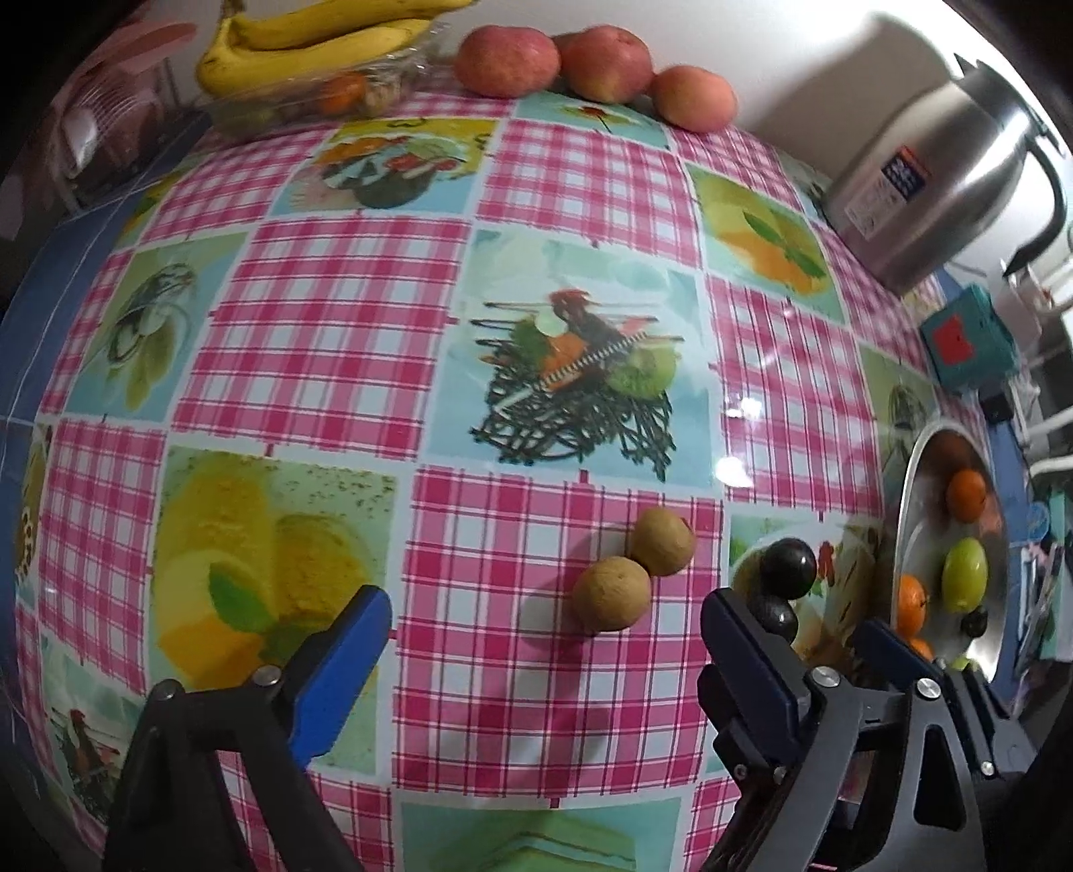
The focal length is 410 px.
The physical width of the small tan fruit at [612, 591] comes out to 26 mm.
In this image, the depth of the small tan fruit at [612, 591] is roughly 122 mm.
